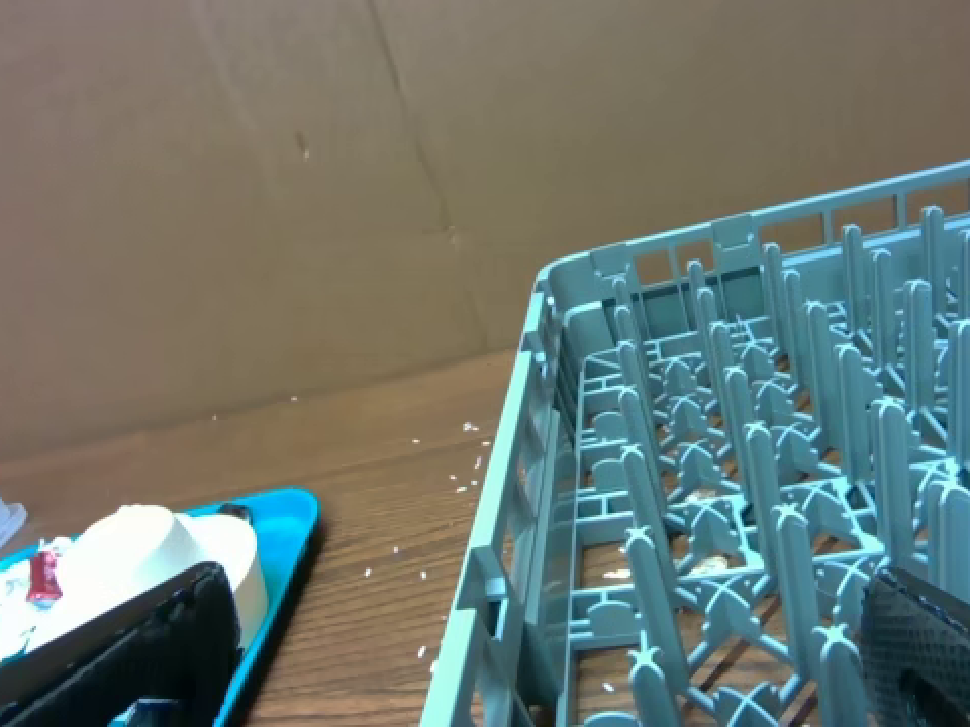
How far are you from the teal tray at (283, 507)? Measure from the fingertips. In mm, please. Approximately 429 mm
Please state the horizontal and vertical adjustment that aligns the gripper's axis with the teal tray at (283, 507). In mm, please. Left: 192 mm / down: 222 mm
